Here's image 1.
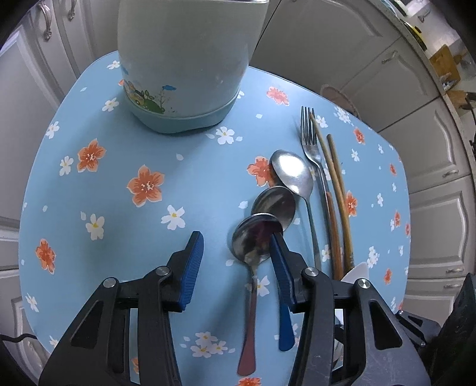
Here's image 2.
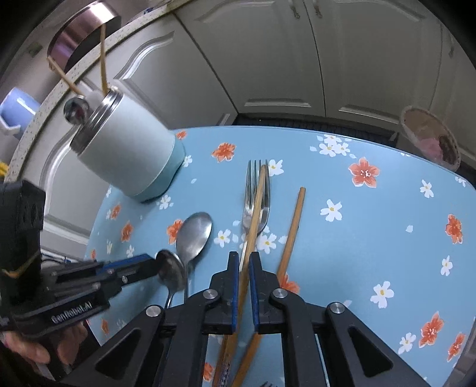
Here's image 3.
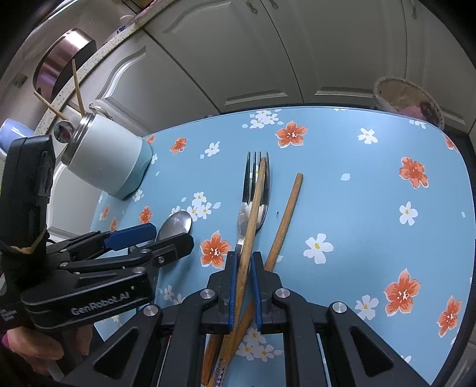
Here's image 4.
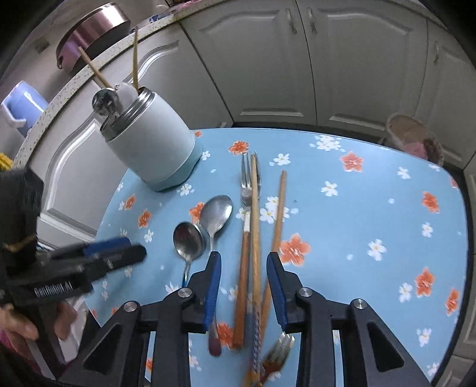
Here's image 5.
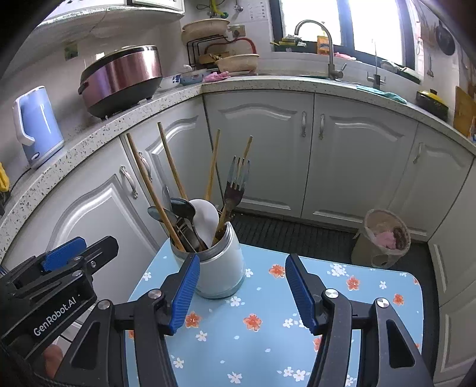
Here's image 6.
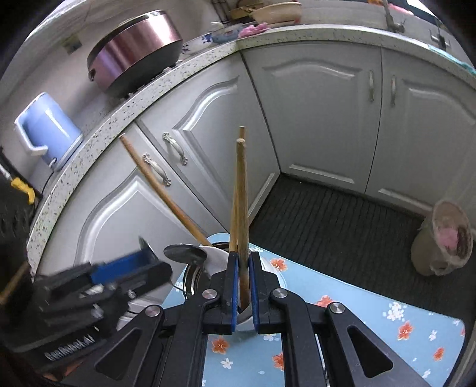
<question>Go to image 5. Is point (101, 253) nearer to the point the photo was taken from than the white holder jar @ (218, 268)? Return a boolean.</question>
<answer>true</answer>
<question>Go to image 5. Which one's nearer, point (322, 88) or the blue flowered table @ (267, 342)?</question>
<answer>blue flowered table @ (267, 342)</answer>
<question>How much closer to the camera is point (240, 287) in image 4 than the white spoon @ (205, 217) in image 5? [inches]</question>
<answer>3.3</answer>
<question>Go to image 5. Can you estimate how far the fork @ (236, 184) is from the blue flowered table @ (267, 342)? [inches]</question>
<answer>9.3</answer>
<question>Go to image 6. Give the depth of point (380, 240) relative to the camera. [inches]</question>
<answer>25.4</answer>
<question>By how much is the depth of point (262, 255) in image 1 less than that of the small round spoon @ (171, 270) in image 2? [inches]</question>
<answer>0.8</answer>
